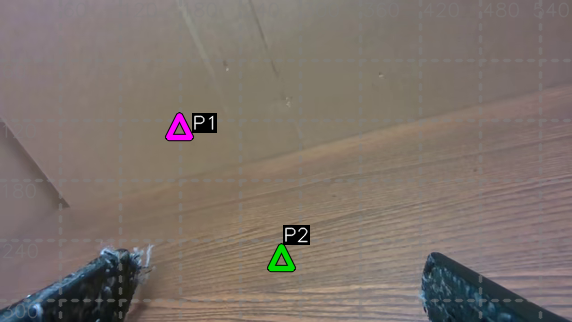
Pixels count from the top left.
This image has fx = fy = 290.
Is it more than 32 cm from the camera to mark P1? yes
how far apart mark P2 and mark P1 about 46.4 cm
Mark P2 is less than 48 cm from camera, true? yes
